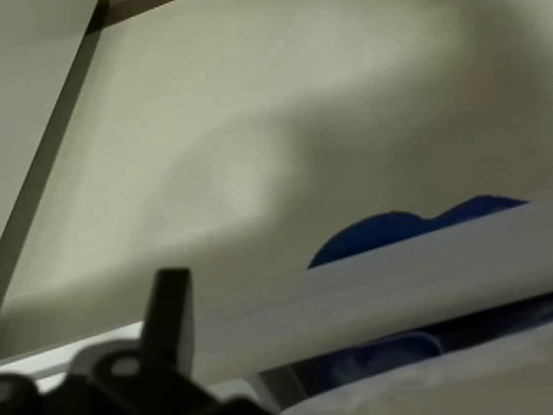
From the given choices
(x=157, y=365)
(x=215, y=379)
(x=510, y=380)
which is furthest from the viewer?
(x=215, y=379)

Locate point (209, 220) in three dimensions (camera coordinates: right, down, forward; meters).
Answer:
(-0.076, 0.015, 0.820)

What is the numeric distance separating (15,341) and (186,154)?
1.073ft

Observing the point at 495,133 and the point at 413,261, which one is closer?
the point at 413,261

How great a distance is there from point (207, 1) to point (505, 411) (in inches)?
49.59

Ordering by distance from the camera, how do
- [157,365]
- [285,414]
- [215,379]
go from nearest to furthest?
[157,365] → [285,414] → [215,379]

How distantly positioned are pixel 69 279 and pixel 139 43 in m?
0.63

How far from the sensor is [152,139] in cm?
101.4

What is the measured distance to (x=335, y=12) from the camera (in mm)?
1146

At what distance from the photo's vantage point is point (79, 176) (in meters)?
1.00

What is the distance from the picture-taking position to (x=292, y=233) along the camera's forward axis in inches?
29.77

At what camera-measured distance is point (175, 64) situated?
119.0cm

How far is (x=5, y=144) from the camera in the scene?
34.73 inches

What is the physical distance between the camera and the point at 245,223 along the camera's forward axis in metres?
0.80

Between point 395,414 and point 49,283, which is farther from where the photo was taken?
point 49,283

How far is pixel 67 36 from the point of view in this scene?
1.18m

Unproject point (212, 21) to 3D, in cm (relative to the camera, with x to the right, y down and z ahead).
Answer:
(-11.2, -32.7, 128.2)

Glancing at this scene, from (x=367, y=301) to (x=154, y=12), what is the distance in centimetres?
128.1

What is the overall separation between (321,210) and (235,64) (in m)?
0.43

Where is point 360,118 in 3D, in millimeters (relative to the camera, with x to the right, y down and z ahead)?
(102, -107, 886)

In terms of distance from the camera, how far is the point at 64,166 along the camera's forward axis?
1.03 metres

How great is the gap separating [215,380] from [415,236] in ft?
0.28

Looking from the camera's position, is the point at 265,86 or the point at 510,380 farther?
the point at 265,86
